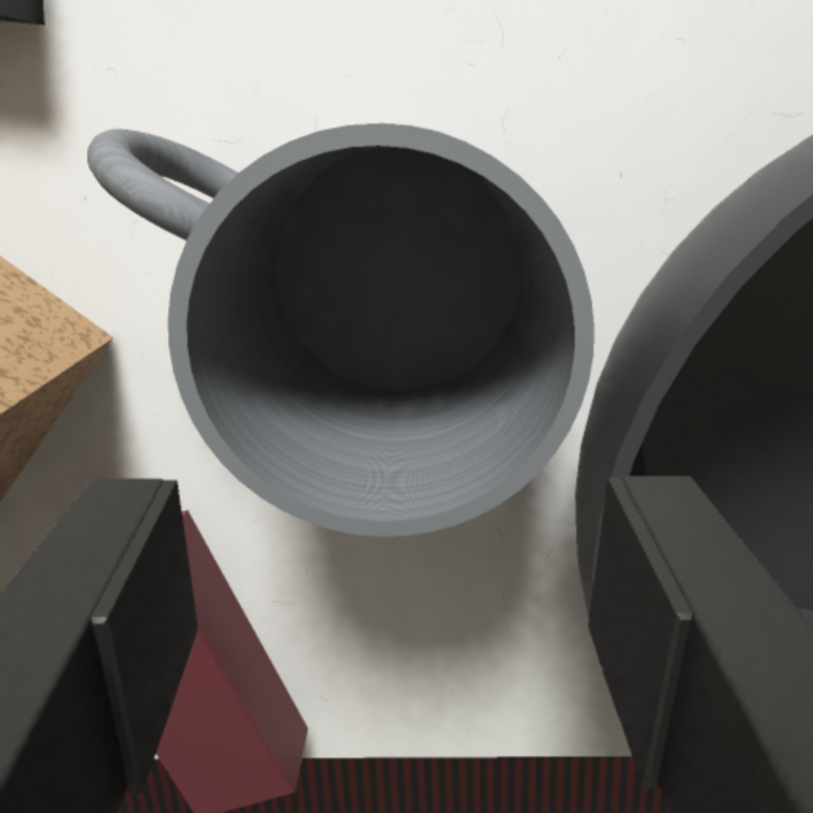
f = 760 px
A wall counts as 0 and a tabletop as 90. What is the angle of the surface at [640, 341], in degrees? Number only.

3

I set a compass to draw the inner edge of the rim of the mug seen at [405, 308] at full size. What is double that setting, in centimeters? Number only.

8

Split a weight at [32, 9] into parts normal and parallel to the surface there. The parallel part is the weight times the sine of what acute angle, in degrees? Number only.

90

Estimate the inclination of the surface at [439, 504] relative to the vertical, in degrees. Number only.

0

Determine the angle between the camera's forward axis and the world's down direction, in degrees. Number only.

21

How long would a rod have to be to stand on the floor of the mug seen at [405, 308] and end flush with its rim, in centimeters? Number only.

8

